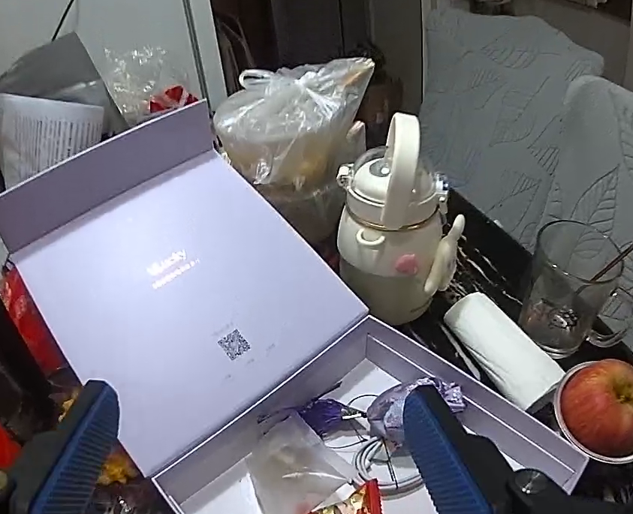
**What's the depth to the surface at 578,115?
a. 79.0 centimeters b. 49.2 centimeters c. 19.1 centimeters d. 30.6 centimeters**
b. 49.2 centimeters

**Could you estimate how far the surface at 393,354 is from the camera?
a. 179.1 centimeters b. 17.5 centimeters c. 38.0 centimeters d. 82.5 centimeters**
c. 38.0 centimeters

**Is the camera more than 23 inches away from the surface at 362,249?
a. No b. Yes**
a. No

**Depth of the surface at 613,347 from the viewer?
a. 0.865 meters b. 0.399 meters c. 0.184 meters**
b. 0.399 meters

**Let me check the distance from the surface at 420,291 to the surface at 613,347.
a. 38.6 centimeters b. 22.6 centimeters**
b. 22.6 centimeters

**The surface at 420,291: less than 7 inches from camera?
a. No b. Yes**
a. No

